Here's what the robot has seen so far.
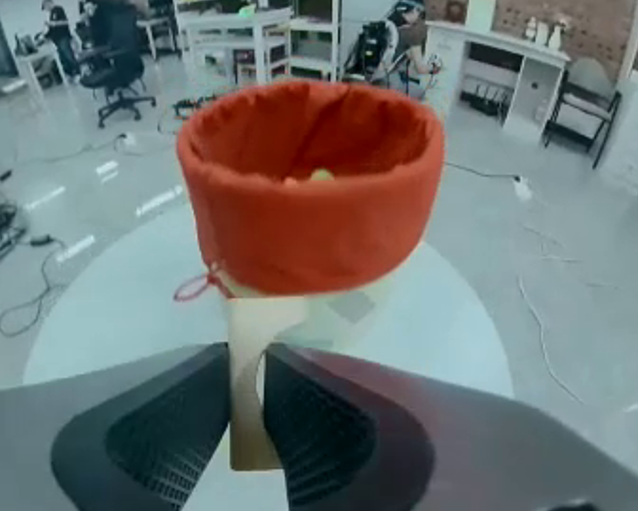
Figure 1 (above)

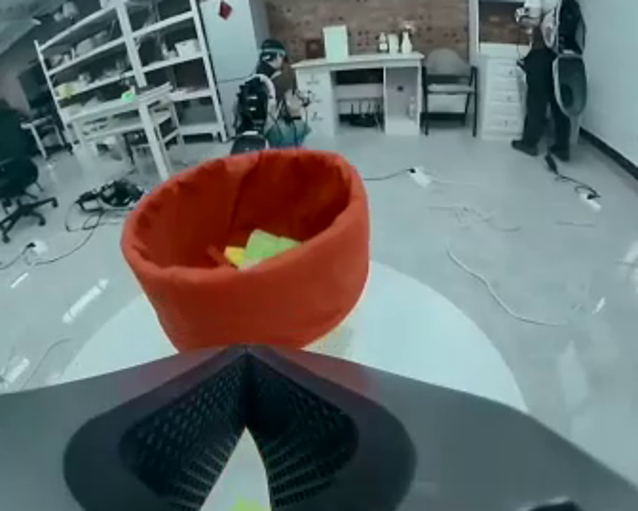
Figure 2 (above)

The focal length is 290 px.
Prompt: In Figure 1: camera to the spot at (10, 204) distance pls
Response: Approximately 1.03 meters

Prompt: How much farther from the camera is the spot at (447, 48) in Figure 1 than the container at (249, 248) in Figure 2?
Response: 1.69 meters

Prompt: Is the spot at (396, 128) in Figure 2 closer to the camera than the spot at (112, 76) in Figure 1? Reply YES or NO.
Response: NO

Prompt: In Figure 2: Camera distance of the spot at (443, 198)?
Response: Approximately 1.68 meters

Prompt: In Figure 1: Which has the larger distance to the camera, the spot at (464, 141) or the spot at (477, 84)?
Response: The spot at (477, 84)

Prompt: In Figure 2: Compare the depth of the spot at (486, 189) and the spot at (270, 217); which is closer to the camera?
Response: The spot at (270, 217)

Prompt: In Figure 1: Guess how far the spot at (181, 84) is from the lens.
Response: Approximately 2.71 meters

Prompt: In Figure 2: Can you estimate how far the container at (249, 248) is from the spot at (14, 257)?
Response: Approximately 2.35 meters

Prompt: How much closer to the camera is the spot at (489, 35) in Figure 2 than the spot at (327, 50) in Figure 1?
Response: 0.60 meters

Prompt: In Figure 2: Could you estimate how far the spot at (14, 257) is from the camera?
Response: Approximately 1.37 meters

